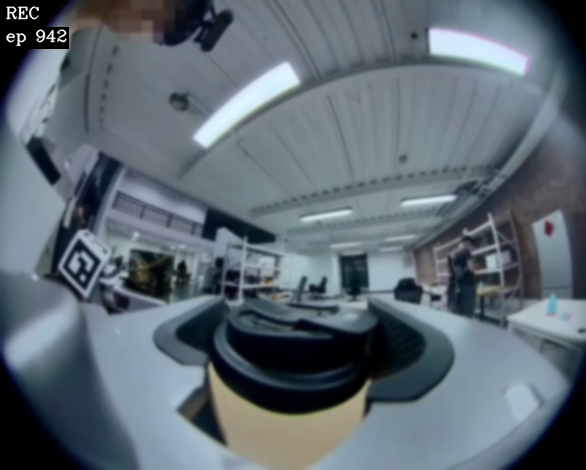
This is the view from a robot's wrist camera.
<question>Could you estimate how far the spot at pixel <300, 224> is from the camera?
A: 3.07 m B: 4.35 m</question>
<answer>B: 4.35 m</answer>
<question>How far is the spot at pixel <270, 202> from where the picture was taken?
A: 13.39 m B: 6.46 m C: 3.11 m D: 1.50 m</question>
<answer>C: 3.11 m</answer>
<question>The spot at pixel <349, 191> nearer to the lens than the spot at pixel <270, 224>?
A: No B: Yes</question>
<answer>B: Yes</answer>
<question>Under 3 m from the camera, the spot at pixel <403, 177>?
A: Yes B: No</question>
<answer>A: Yes</answer>
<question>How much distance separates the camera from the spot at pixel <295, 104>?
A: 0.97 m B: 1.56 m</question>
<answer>A: 0.97 m</answer>
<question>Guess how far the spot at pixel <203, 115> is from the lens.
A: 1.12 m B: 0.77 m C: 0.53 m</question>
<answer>A: 1.12 m</answer>
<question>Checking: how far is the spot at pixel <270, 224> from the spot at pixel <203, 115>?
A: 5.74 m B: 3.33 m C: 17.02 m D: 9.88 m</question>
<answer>B: 3.33 m</answer>
